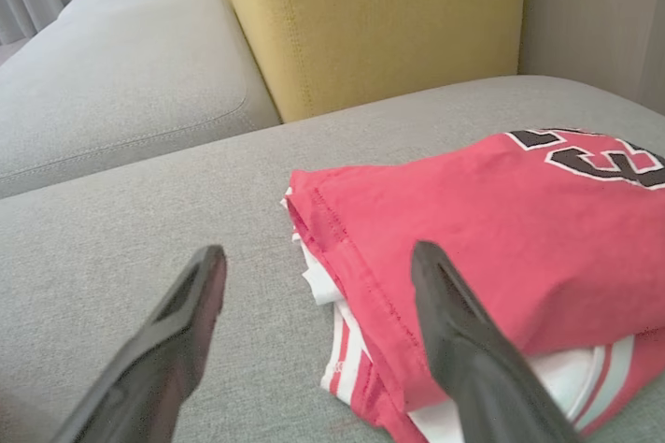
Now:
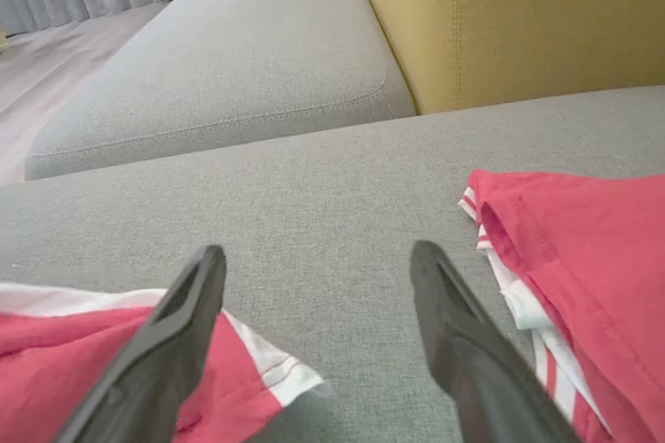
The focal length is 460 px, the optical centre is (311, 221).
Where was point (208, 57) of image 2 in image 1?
[66, 89]
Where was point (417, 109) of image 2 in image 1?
[280, 121]
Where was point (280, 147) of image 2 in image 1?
[130, 171]
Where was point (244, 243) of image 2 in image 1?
[81, 268]
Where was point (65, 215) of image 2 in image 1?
out of view
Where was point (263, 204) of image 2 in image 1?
[104, 227]
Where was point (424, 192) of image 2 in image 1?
[256, 196]
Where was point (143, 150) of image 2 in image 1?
[1, 191]
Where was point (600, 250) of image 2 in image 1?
[376, 225]
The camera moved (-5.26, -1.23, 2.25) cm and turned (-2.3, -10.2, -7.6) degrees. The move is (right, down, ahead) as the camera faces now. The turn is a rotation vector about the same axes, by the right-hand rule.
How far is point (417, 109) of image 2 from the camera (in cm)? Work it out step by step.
Match in image 1: (280, 121)
Lens distortion: small
Corrected for the turn = (280, 121) rotated by (2.3, 10.2, 7.6) degrees = (377, 103)
Disparity in x = 377 - 417 = -40 px
Pixels from centre = 377 - 311 = 66 px
Depth = (focal length · move right - pixels from centre · move ahead) / disparity = (460 · (-5.26) - 66 · 2.25) / (-40) = (-2419.6 - 148.5) / (-40) = -2568.1 / (-40) = 64.2 cm
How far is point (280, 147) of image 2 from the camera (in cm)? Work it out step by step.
Match in image 1: (130, 171)
Lens distortion: small
Corrected for the turn = (130, 171) rotated by (2.3, 10.2, 7.6) degrees = (227, 138)
Disparity in x = 227 - 280 = -53 px
Pixels from centre = 227 - 311 = -84 px
Depth = (focal length · move right - pixels from centre · move ahead) / disparity = (460 · (-5.26) - (-84) · 2.25) / (-53) = (-2419.6 - (-189)) / (-53) = -2230.6 / (-53) = 42.1 cm
